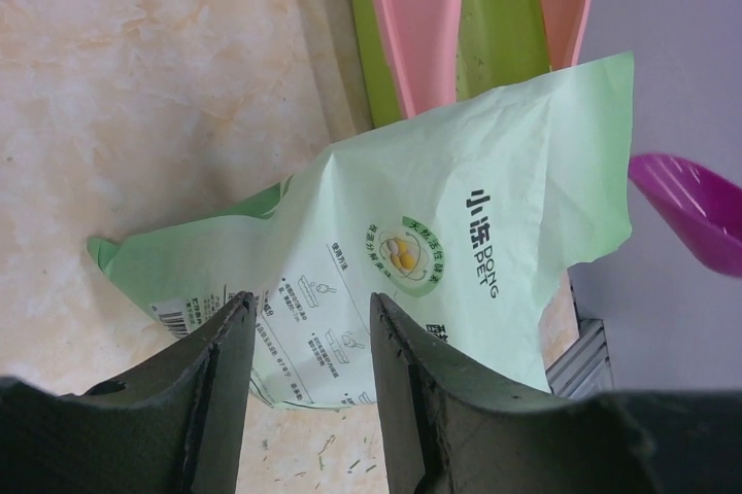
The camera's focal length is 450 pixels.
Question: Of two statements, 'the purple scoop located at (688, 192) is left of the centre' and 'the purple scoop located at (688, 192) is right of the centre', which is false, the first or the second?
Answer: The first

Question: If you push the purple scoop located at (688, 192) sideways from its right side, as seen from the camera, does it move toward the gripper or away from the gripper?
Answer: Toward the gripper

